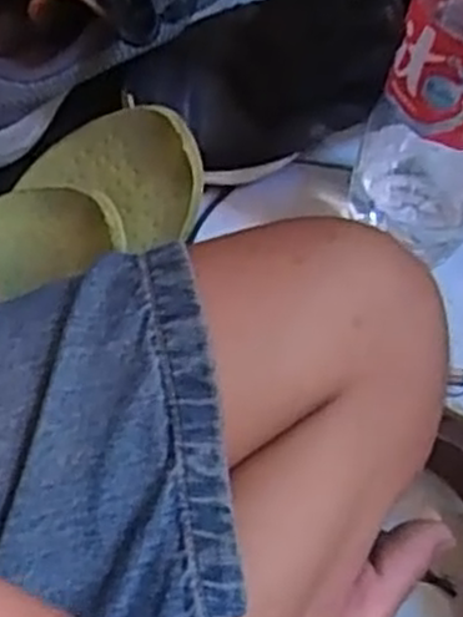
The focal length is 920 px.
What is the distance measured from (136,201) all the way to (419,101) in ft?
0.542

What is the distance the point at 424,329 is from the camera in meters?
0.406

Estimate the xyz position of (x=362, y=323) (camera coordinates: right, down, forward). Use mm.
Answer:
(55, 7, 390)

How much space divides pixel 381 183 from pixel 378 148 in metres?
0.023

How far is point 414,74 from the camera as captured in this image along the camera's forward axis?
50.3 centimetres

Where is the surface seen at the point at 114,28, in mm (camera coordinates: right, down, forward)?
(-68, -161, 534)

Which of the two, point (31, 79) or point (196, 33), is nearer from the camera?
point (31, 79)

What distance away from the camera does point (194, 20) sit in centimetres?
63.5

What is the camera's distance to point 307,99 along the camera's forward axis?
22.68 inches

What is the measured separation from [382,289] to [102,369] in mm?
124

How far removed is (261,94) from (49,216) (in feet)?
0.575

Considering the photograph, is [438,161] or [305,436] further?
[438,161]

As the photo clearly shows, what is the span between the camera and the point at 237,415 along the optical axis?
0.386 metres

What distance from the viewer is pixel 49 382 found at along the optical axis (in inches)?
14.17

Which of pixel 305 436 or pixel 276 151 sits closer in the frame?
pixel 305 436

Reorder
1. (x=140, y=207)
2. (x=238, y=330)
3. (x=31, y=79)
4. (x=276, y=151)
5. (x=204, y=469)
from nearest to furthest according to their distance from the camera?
(x=204, y=469) < (x=238, y=330) < (x=140, y=207) < (x=31, y=79) < (x=276, y=151)

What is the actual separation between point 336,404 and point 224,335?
0.185 ft

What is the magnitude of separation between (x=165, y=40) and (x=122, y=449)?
341 mm

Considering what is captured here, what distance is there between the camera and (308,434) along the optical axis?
384mm

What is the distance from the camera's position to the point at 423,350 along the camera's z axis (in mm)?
403

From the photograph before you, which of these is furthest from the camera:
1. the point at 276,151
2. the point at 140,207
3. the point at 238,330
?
the point at 276,151

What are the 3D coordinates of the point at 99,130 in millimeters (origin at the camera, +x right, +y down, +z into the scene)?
(-68, -91, 473)

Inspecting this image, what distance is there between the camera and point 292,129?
0.597m
